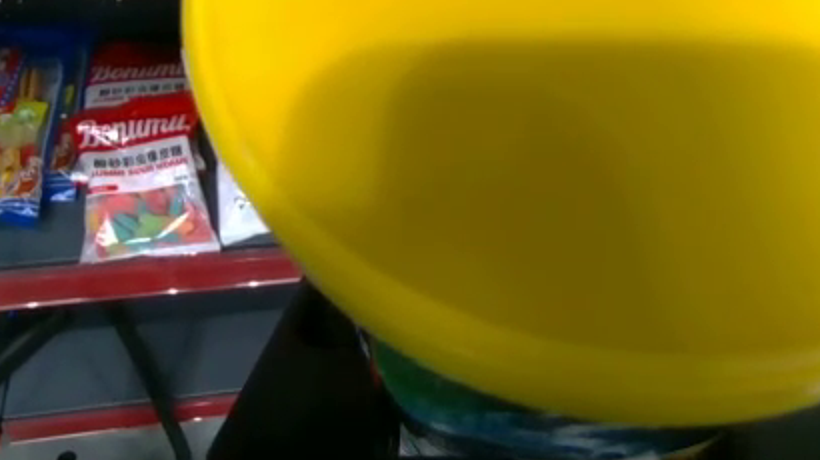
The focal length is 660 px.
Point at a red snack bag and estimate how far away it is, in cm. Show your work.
Pixel: (143, 205)
Edge pixels: (131, 102), (150, 255)
Size in the image = √((150 - 131)² + (255 - 102)²) = 154 px
Actual size ≈ 16.3 cm
Depth = focal length · actual size / size in the image = 660 · 16.3 / 154 = 69.9 cm
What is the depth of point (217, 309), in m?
1.025
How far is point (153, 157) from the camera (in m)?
0.658
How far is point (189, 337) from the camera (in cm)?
100.3
